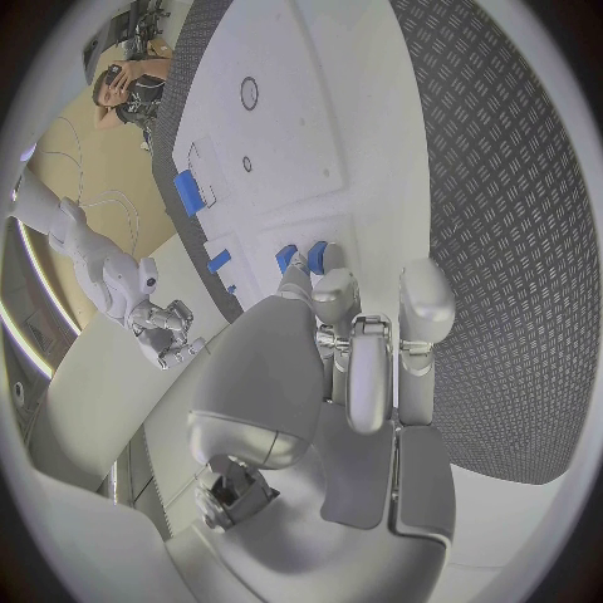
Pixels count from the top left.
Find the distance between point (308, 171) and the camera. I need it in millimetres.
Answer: 109 mm
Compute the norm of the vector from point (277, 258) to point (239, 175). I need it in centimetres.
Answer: 8.8 cm
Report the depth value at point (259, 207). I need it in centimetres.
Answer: 16.0 cm
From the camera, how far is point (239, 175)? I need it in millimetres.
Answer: 155 mm
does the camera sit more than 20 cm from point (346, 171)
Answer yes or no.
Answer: no
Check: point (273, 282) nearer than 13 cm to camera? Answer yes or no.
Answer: no
